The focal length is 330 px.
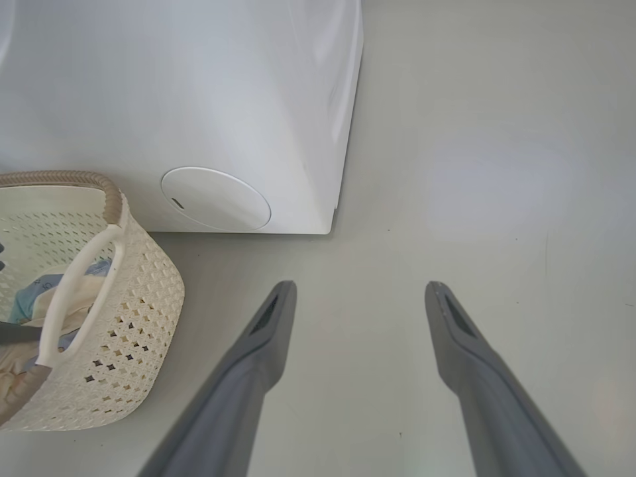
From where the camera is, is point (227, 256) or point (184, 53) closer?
point (184, 53)

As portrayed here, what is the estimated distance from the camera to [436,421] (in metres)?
0.267

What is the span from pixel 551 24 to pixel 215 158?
63.3cm

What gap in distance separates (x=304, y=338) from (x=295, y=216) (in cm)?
12.8

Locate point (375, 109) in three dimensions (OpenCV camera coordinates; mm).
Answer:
(88, -198, 491)

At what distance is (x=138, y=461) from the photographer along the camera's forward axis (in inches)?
12.05

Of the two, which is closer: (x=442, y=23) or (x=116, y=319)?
(x=116, y=319)

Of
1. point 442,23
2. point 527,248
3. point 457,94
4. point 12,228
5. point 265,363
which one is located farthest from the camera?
point 442,23

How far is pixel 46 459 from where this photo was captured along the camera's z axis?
0.327 meters

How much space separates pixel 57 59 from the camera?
0.222 meters

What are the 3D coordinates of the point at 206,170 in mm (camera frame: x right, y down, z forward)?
(-101, -62, 305)

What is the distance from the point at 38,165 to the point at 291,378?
32.4cm

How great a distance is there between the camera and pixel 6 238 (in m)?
0.405

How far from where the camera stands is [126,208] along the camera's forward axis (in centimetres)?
28.7

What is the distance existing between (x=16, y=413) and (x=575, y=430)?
0.396m

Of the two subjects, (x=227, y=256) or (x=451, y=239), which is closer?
(x=451, y=239)

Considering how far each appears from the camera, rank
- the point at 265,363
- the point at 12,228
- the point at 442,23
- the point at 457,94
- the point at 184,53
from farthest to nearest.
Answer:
the point at 442,23 → the point at 457,94 → the point at 12,228 → the point at 184,53 → the point at 265,363

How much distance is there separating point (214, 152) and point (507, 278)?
1.009 ft

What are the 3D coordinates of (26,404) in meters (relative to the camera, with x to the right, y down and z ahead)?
(-0.176, 0.101, 0.204)

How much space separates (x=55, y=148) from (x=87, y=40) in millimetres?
142

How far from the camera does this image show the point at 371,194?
412 mm

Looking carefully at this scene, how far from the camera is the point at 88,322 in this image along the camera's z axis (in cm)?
24.4

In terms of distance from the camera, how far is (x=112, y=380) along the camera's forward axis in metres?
0.276
